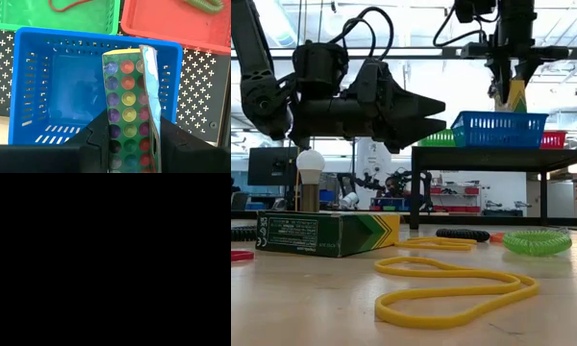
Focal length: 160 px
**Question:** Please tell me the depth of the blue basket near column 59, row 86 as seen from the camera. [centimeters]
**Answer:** I'd say 19.5 cm.

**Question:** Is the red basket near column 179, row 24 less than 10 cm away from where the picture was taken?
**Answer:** no

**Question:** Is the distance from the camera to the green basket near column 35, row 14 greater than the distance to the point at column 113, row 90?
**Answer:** yes

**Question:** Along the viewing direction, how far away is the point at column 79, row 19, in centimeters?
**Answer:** Depth: 19.6 cm.

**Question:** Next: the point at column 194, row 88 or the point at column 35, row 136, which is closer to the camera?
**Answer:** That would be the point at column 35, row 136.

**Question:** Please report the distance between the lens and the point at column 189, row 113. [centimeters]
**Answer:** About 20.6 cm from the camera.

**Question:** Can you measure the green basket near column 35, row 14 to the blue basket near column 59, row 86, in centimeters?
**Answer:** Looks like 9.4 cm.

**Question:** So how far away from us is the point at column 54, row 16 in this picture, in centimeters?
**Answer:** That's 19.5 cm.

